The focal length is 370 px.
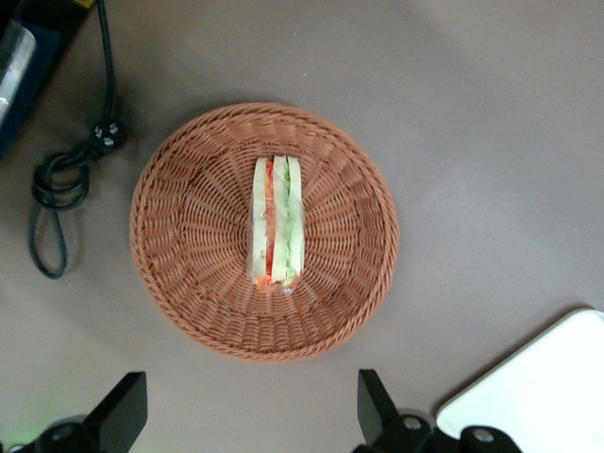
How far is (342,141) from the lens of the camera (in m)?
0.374

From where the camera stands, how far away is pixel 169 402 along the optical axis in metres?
0.519

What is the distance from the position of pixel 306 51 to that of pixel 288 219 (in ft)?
0.625

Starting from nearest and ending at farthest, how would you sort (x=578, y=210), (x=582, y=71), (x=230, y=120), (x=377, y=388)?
(x=377, y=388), (x=230, y=120), (x=582, y=71), (x=578, y=210)

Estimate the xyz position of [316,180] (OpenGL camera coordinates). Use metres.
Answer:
(0.014, 0.058, -0.425)

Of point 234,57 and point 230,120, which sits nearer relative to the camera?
point 230,120

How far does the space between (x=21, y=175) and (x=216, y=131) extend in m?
0.262

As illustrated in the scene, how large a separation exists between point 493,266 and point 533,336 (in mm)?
116

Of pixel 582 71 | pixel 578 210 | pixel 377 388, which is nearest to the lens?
pixel 377 388

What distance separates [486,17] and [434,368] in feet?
1.397

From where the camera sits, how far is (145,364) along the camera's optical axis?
1.657 feet

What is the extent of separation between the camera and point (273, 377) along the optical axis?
0.502 meters

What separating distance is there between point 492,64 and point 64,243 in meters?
0.547

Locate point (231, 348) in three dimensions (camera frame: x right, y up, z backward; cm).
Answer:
(-8.7, -14.0, -43.6)

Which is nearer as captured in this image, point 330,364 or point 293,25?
point 293,25

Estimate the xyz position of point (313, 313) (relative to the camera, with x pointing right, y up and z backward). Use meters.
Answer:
(0.012, -0.104, -0.461)

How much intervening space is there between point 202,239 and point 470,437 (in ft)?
1.266

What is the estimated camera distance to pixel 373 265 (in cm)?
41.8

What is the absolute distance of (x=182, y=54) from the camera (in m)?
0.405

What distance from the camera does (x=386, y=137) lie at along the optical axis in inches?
16.51

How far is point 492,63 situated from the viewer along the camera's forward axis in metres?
0.397

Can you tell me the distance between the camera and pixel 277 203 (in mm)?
372
